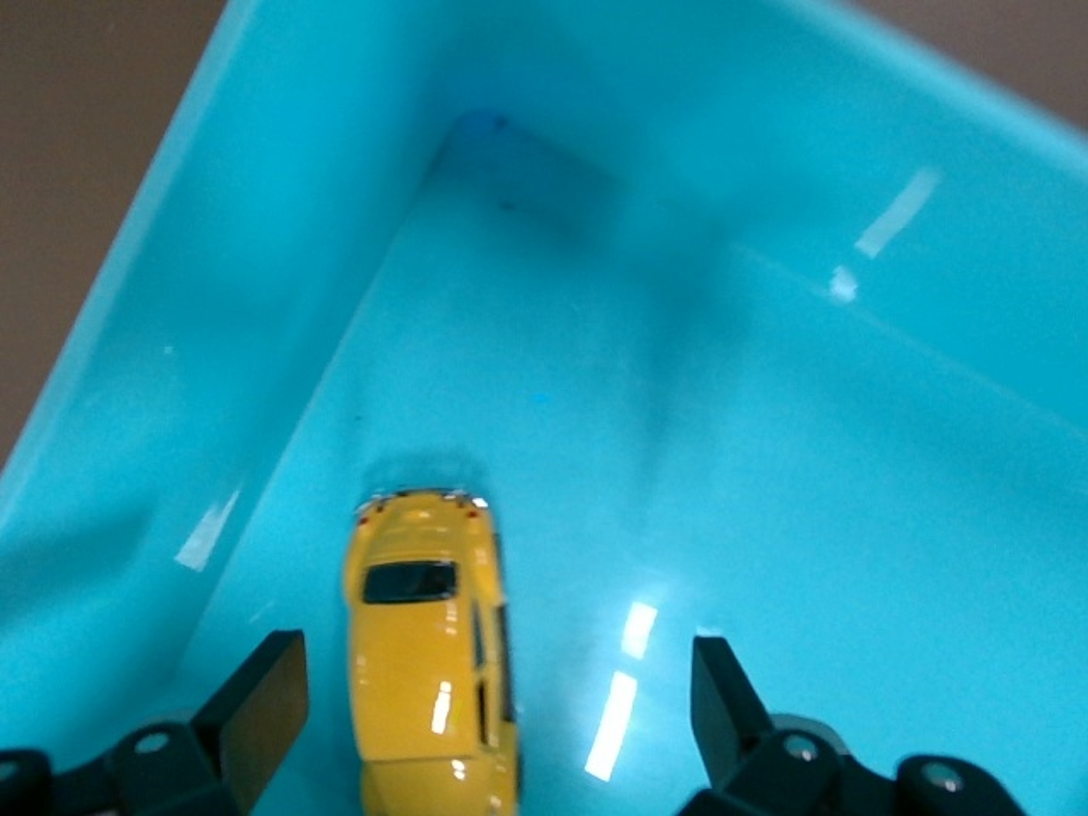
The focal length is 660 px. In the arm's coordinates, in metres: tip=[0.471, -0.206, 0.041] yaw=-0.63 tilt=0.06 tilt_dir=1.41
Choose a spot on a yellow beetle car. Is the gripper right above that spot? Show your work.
Yellow beetle car: at (429, 653)
Spot straight below the gripper: (518, 581)
Gap right in the picture ≈ -0.022 m
Gap up in the picture ≈ -0.006 m
Picture right, in the arm's axes = (cos(yaw), sin(yaw)) = (cos(-0.63), sin(-0.63)) = (0.808, -0.589)
Picture up, in the arm's axes = (-sin(yaw), cos(yaw)) = (0.589, 0.808)
Move = gap right * picture right + gap up * picture up = -0.022 * (0.808, -0.589) + (-0.006) * (0.589, 0.808) = (-0.021, 0.008) m
Target = tip + move = (0.471, -0.206) + (-0.021, 0.008) = (0.450, -0.198) m
Distance to move = sqrt((-0.021)^2 + 0.008^2) = 0.022 m
Lined up (within 0.02 m)? 0.022 >= 0.02, so no
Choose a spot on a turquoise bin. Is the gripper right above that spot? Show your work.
Turquoise bin: at (711, 284)
Spot straight below the gripper: (518, 581)
Gap right in the picture ≈ 0.062 m
Gap up in the picture ≈ 0.096 m
Picture right, in the arm's axes = (cos(yaw), sin(yaw)) = (cos(-0.63), sin(-0.63)) = (0.808, -0.589)
Picture up, in the arm's axes = (-sin(yaw), cos(yaw)) = (0.589, 0.808)
Move = gap right * picture right + gap up * picture up = 0.062 * (0.808, -0.589) + 0.096 * (0.589, 0.808) = (0.107, 0.041) m
Target = tip + move = (0.471, -0.206) + (0.107, 0.041) = (0.578, -0.165) m
Distance to move = sqrt(0.107^2 + 0.041^2) = 0.115 m
Lined up (within 0.02 m)? 0.115 >= 0.02, so no
